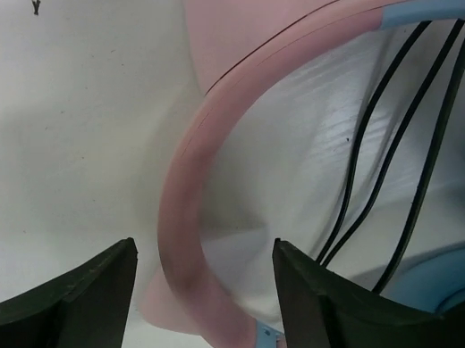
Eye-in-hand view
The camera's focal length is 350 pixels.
Depth of the pink headband from the viewer?

It's 103 mm away.

side-to-side offset of the pink headband from fingertips

Probably 18 mm right.

